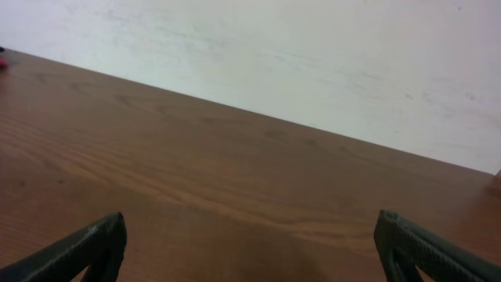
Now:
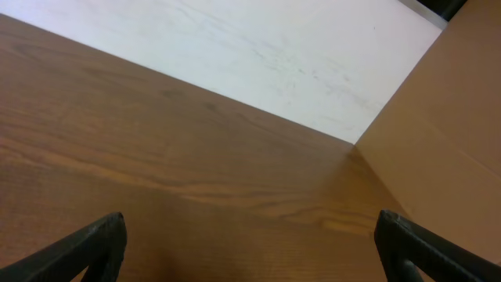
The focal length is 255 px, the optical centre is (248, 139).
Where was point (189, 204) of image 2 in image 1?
[302, 243]
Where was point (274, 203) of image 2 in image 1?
hidden
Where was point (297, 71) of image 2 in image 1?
[403, 97]
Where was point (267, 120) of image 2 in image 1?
[372, 152]
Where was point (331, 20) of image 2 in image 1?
[441, 37]
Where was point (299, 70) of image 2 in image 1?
[405, 95]
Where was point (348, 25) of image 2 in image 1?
[465, 37]
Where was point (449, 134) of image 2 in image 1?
out of view
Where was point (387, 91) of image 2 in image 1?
out of view
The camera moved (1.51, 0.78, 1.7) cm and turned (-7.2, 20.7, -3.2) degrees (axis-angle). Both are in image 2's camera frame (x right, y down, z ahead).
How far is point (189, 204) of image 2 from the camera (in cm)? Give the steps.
Same point in image 1: (302, 243)
Lens distortion: small
Corrected for the turn = (302, 243) rotated by (7.2, -20.7, 3.2) degrees = (204, 207)
Parallax in x = 204 - 189 = 15 px
Pixels from centre = 204 - 248 = -44 px
Depth = (focal length * move right - pixels from centre * move ahead) / parallax = (255 * 1.51 - (-44) * 1.7) / 15 = (385.05 - (-74.8)) / 15 = 459.85 / 15 = 30.7 cm
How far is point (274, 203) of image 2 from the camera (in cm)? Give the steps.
Same point in image 1: hidden, so can't triangulate
Depth by eye: about 38.3 cm
